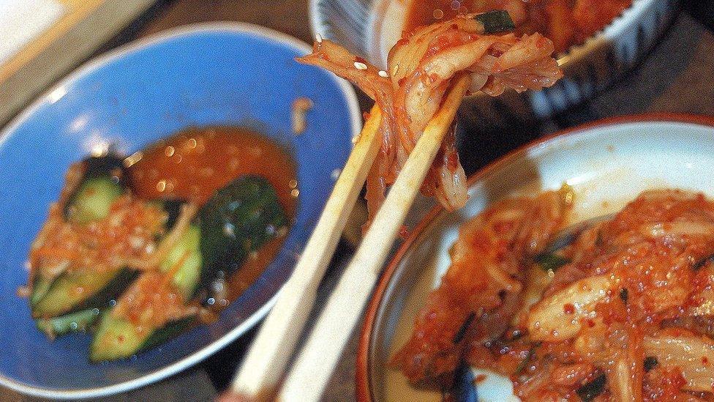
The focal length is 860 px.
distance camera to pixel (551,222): 408 millimetres.
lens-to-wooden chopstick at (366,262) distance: 286 millimetres.
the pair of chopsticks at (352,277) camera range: 281 millimetres.
